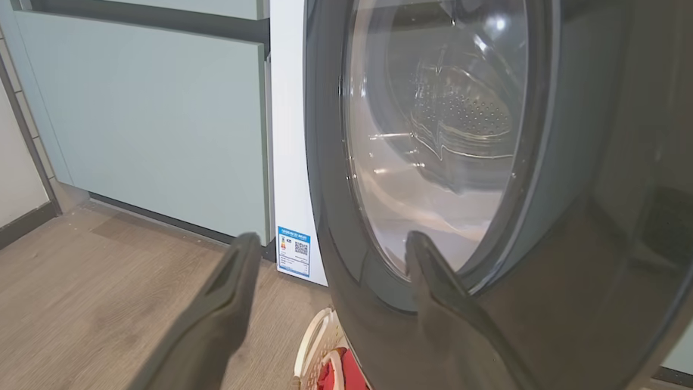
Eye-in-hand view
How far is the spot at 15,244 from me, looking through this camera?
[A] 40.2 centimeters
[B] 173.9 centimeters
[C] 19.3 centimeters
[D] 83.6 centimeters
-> D
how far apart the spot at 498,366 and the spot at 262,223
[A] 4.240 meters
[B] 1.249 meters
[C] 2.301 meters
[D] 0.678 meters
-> D
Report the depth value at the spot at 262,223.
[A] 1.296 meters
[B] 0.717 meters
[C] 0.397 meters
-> B
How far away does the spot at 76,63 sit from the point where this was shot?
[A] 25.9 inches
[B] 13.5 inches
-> A
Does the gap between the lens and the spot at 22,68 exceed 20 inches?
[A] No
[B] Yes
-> B
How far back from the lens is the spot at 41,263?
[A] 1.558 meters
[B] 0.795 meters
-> B
